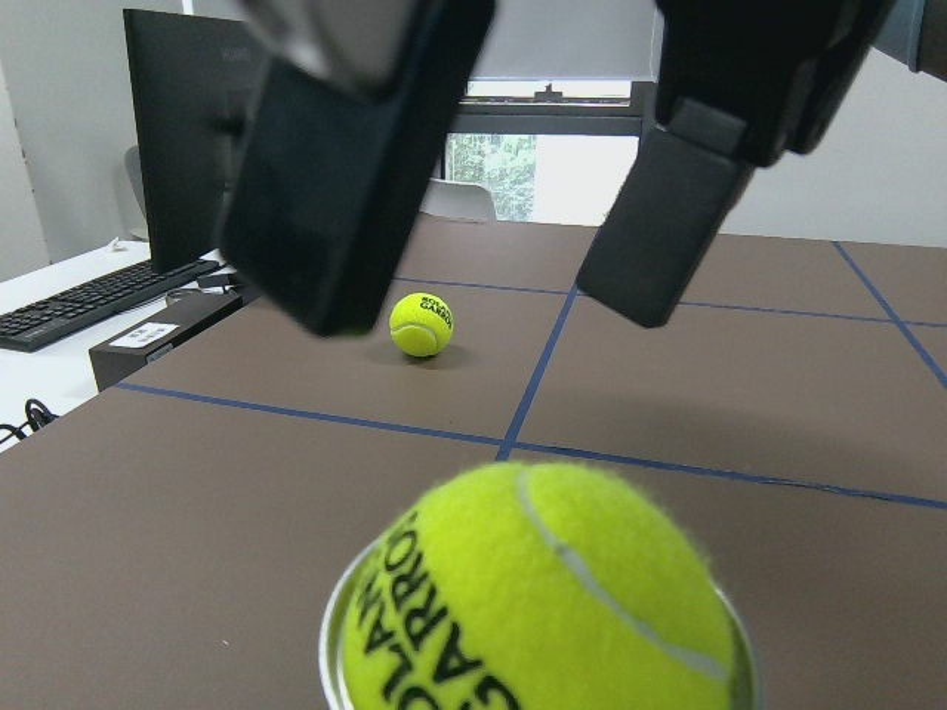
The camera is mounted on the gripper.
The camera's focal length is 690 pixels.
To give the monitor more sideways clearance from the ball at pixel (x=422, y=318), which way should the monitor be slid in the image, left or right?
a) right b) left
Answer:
b)
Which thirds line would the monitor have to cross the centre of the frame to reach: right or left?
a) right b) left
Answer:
a)
